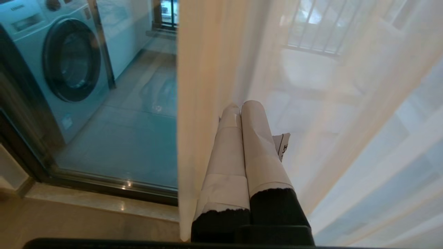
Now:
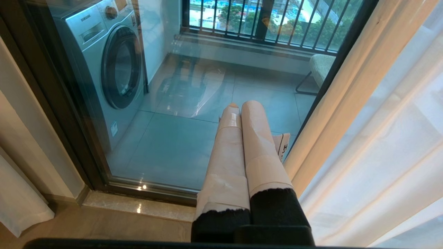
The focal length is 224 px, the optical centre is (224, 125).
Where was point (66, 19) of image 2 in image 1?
out of view
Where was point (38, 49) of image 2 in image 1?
out of view
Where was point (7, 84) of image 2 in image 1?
out of view
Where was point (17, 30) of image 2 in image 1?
out of view
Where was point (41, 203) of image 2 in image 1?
out of view
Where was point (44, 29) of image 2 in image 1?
out of view
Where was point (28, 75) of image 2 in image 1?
out of view
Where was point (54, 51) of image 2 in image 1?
out of view
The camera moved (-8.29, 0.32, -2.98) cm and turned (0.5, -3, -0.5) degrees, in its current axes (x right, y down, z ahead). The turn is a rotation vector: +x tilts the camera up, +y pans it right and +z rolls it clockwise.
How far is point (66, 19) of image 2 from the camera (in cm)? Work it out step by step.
Match in image 1: out of view, so can't triangulate
Estimated depth ≈ 61.6 cm
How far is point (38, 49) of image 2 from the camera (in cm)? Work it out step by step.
Match in image 1: out of view, so can't triangulate
Estimated depth ≈ 61.4 cm
